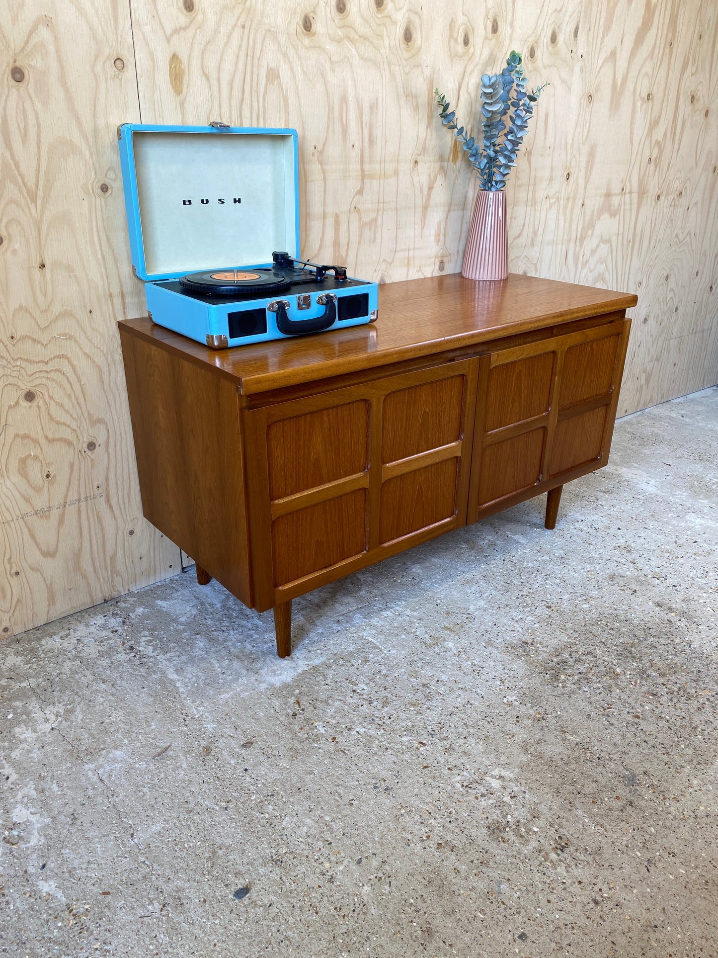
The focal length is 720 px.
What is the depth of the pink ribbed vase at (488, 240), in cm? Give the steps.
Endpoints: (485, 190), (483, 280)
Actual span ≈ 28.9 cm
Span in the image = √((485 − 483)² + (280 − 190)²) = 90 px
Distance from the camera = focal length × actual span ÷ span in the image = 720 × 28.9 ÷ 90 = 231.2 cm
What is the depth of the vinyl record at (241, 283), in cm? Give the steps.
Endpoints: (179, 283), (290, 280)
Actual span ≈ 24.7 cm
Span in the image = √((290 − 179)² + (283 − 280)²) = 111 px
Distance from the camera = focal length × actual span ÷ span in the image = 720 × 24.7 ÷ 111 = 160.2 cm
